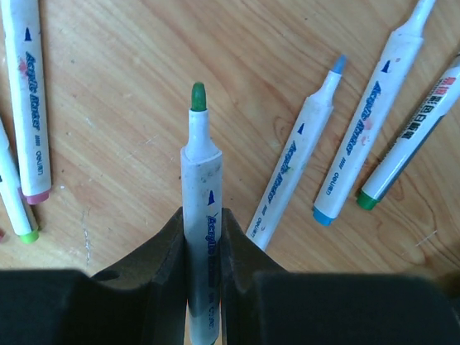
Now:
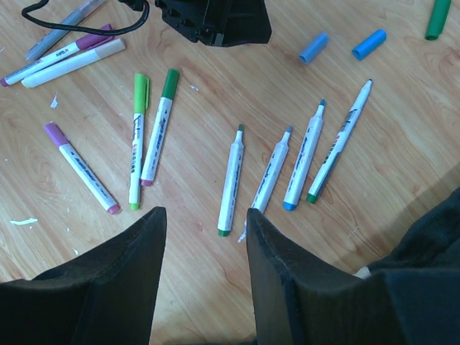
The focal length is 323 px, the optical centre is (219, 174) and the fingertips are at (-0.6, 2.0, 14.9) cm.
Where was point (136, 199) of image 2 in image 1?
[27, 228]
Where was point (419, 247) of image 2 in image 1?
out of view
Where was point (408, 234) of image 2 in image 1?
out of view
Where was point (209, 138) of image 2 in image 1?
[153, 91]
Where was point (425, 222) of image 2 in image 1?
out of view
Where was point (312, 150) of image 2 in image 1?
[387, 114]
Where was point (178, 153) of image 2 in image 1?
[91, 129]
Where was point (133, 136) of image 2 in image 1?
out of view
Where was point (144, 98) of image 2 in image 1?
out of view
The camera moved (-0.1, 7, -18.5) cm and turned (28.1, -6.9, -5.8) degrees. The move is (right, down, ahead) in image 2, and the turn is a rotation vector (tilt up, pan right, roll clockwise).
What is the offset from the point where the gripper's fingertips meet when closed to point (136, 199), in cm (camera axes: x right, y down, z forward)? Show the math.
In image 1: (27, 228)
Lens distortion: small
With the camera's turn undone = (27, 228) rotated by (-28.1, 6.9, 5.8) degrees = (29, 387)
Disparity in y = 387 - 199 = 188 px
Pixels from centre = 387 - 174 = 213 px
Depth = (focal length × move down - pixels from centre × move ahead) / disparity = (323 × 7 - 213 × (-18.5)) / 188 = (2261 - (-3940.5)) / 188 = 6201.5 / 188 = 33.0 cm
Right of the camera = (x - centre x) × depth / focal length = (136 - 219) × 33.0 / 323 = -8.5 cm
Down from the camera = (y - centre y) × depth / focal length = (199 - 174) × 33.0 / 323 = 2.6 cm
From the fingertips = (right, down, depth) - fingertips = (-8.5, 2.6, 33.0) - (-0.6, 2.0, 14.9) = (-7.9, 0.6, 18.1) cm
Between the fingers? no
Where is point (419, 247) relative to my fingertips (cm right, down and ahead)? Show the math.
In image 1: out of view, so can't triangulate
Estimated depth ≈ 25.8 cm
Right of the camera ≈ 16.2 cm
Down from the camera ≈ 6.0 cm
From the fingertips = (right, down, depth) - fingertips = (16.2, 6.0, 25.8) - (-0.6, 2.0, 14.9) = (16.8, 4.0, 10.9) cm
Between the fingers? no
